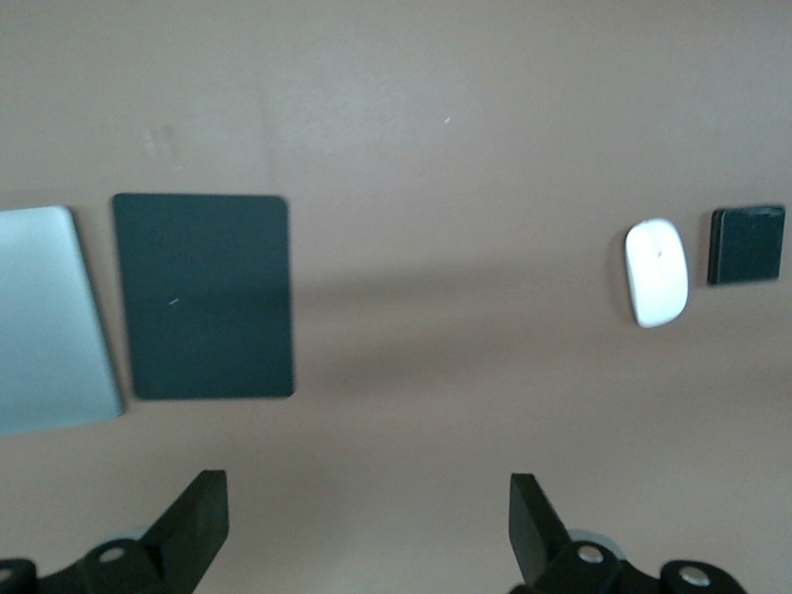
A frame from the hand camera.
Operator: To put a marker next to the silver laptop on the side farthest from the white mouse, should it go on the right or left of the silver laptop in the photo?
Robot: Left.
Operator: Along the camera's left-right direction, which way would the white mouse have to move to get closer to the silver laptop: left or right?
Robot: Left.
